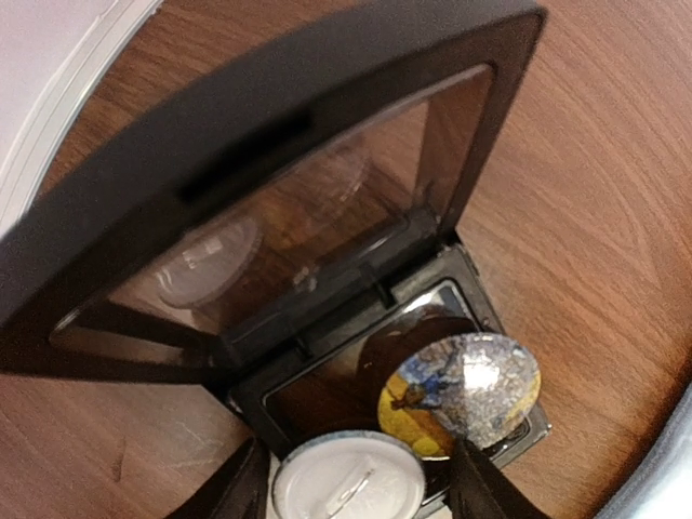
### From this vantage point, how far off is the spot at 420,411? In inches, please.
That's 3.3 inches.

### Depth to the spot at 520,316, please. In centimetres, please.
Its depth is about 10.2 centimetres.

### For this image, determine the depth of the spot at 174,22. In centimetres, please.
Looks like 8.3 centimetres.

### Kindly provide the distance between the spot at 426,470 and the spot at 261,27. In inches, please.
Straight line: 5.3 inches.

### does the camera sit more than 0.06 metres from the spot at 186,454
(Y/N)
Y.

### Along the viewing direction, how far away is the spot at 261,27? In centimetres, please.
I'd say 8.6 centimetres.

